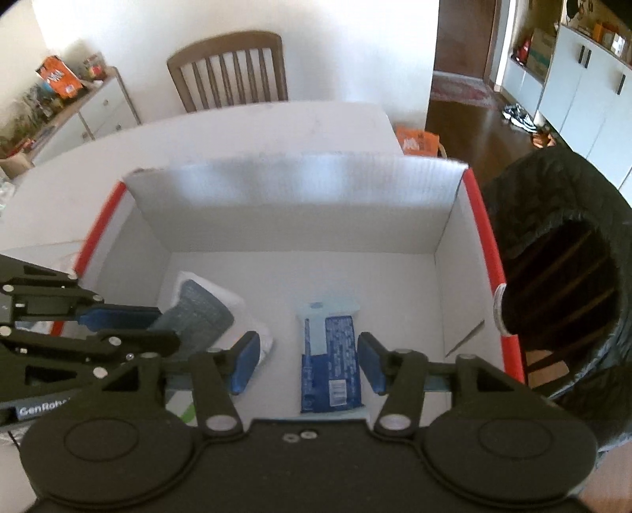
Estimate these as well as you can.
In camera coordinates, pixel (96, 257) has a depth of 180 millimetres.
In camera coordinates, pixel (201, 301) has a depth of 196 millimetres.
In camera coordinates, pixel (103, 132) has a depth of 868 millimetres.
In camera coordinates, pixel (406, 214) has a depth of 221 millimetres.
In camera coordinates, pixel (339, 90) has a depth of 1004 millimetres.
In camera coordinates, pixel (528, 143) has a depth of 1556 millimetres.
